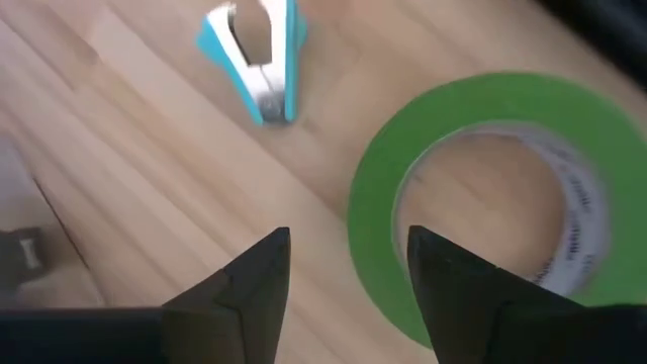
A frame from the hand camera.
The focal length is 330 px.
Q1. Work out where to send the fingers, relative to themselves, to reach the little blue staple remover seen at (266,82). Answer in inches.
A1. left: 1.4in, up: 1.8in, forward: 2.5in

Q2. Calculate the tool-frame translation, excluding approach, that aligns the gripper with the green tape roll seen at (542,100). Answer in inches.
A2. right: 2.9in, up: 1.6in

